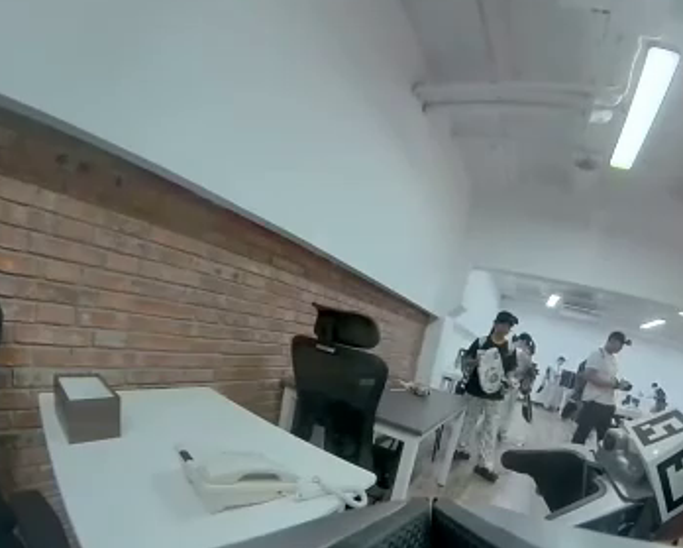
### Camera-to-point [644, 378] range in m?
2.59 metres

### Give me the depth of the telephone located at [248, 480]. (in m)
0.46 metres

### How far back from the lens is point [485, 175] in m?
3.26 metres

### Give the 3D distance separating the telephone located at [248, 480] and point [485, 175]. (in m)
3.68 metres

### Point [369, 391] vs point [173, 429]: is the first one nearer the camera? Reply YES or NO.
NO

